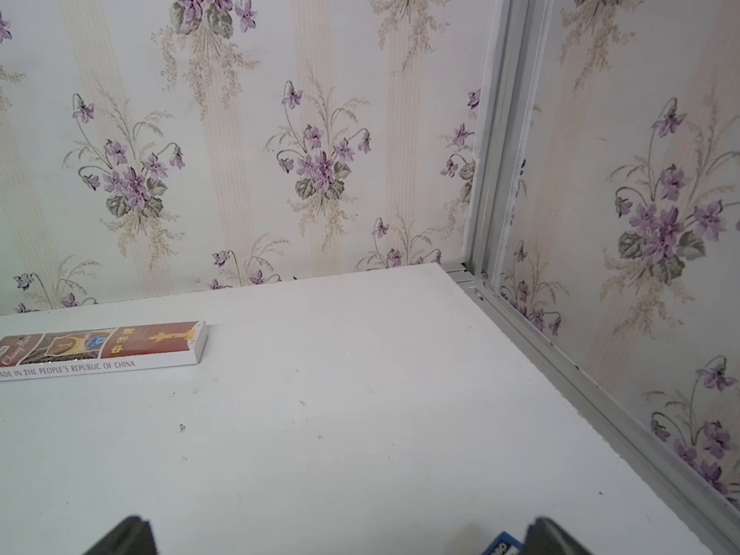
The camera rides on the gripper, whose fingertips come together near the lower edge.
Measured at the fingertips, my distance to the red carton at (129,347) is 0.317 m.
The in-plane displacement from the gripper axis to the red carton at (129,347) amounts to 0.186 m to the left and 0.092 m down.
